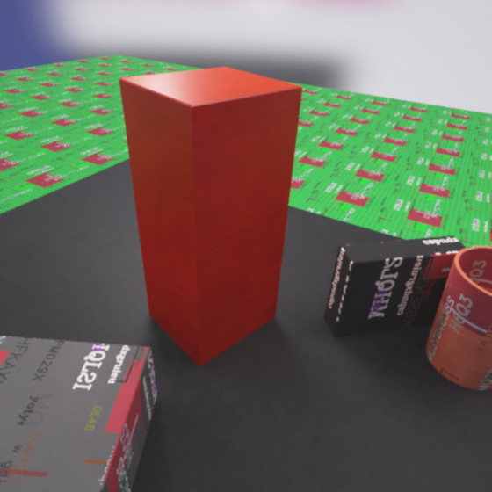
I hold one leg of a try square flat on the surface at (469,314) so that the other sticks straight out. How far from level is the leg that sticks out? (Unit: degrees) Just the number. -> 4
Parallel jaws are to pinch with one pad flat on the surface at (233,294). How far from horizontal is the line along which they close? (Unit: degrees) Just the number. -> 0
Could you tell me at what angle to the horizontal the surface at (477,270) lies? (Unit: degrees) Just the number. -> 86
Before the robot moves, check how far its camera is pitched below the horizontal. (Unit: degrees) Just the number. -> 34
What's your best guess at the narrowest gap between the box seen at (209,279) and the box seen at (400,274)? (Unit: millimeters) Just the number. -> 45
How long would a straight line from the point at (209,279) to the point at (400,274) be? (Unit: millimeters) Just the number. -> 157
